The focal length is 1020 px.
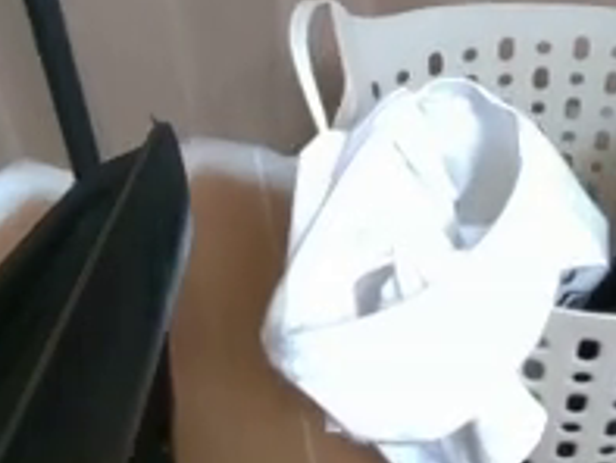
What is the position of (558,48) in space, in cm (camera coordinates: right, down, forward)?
(24.1, -17.6, 95.2)

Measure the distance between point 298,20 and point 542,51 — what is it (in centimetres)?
30.5

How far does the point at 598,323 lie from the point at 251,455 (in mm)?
442

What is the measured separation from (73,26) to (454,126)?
50.5cm

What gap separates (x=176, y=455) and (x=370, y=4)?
1.752 feet

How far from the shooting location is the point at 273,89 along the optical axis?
1194mm

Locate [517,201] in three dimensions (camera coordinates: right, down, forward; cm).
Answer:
(13.6, -1.9, 64.5)

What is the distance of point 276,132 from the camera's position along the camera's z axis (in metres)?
1.243

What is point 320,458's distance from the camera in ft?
3.212

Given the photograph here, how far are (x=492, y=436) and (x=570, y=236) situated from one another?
0.144 m

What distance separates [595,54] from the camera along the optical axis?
3.123 ft

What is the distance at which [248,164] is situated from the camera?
1.281 metres

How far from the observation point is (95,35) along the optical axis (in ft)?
3.599

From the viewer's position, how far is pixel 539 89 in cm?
98.3

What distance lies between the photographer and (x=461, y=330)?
63.2cm

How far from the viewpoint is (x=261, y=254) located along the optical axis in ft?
3.874

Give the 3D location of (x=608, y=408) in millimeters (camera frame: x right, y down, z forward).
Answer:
(221, 131, 726)
